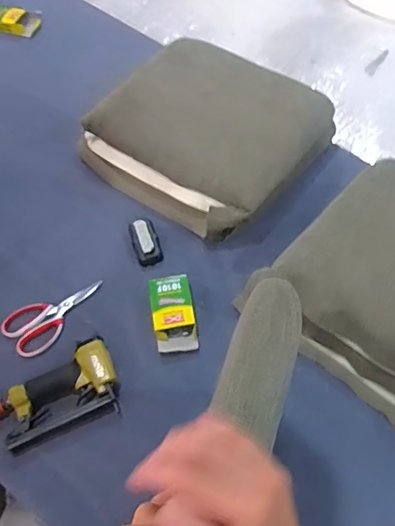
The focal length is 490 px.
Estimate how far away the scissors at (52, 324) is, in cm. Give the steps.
Opposite edges: (1, 335), (102, 284)
Actual span across the view ≈ 21.0 cm
Apparent span = √((102 − 1)² + (335 − 284)²) = 113 px
Depth = focal length × actual span ÷ apparent span = 490 × 21.0 ÷ 113 = 91.1 cm
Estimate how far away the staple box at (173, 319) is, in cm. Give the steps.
Opposite edges: (167, 276), (178, 353)
Actual span across the view ≈ 14.6 cm
Apparent span = √((178 − 167)² + (353 − 276)²) = 78 px
Depth = focal length × actual span ÷ apparent span = 490 × 14.6 ÷ 78 = 91.7 cm
